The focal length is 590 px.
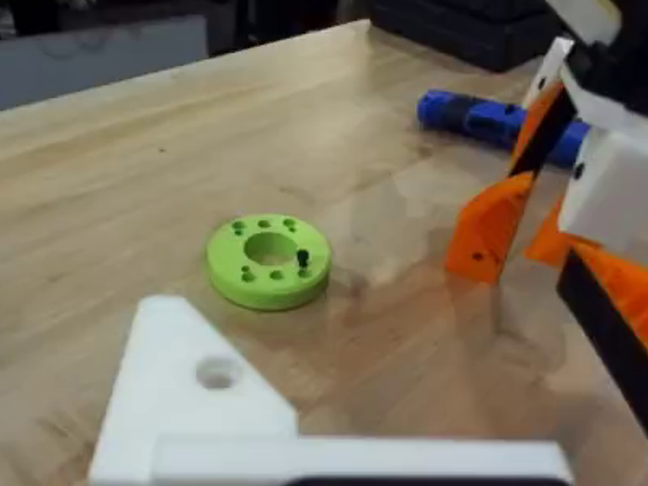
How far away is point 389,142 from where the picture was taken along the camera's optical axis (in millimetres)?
606

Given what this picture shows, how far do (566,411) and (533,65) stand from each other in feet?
1.944

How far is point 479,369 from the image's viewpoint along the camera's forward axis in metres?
0.382

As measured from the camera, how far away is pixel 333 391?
355mm

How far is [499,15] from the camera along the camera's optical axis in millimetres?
737

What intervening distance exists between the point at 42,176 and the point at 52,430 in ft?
0.851

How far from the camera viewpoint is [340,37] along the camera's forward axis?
832mm

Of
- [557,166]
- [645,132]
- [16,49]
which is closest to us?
[645,132]

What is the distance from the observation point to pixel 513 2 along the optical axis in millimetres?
733

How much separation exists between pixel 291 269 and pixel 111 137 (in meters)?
0.265

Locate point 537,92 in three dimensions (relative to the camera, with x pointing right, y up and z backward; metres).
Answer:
(0.151, 0.106, -0.420)

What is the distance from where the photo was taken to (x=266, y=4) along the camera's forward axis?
2792 mm

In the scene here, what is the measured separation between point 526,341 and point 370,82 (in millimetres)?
416

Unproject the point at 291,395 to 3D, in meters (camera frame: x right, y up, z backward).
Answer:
(-0.019, -0.090, -0.349)

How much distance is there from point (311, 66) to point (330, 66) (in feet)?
0.084

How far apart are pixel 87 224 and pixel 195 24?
4.368ft

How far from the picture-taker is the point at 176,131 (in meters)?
0.577

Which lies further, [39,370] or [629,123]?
[39,370]

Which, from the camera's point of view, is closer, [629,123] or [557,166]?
[629,123]

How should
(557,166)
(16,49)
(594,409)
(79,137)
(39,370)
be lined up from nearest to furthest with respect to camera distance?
(39,370), (594,409), (79,137), (557,166), (16,49)

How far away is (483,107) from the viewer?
0.605m

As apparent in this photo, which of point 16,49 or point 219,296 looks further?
point 16,49

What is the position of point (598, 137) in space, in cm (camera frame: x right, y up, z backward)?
(13.7, 5.3, -29.9)
